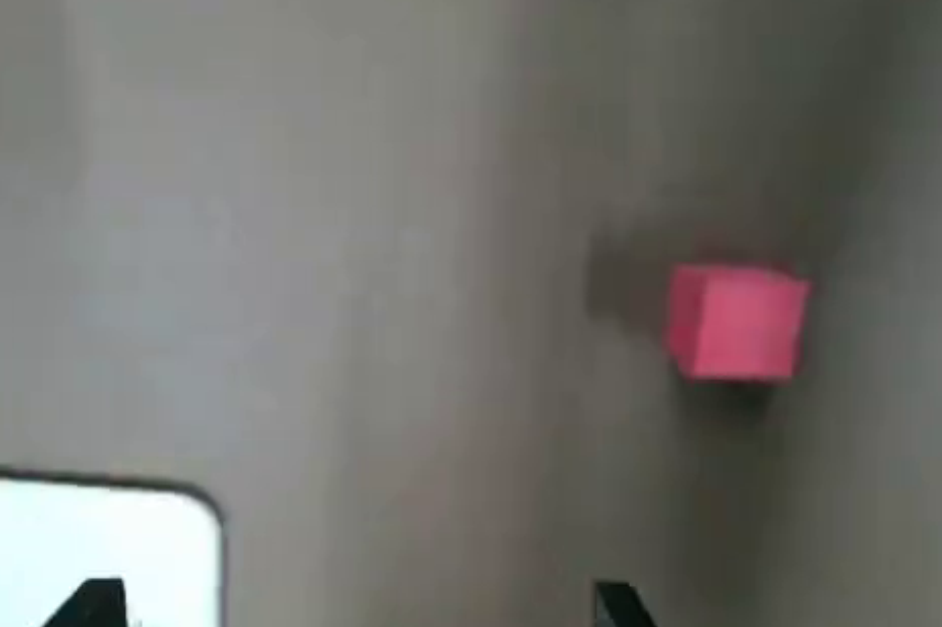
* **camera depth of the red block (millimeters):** 471
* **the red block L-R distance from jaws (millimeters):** 200 right
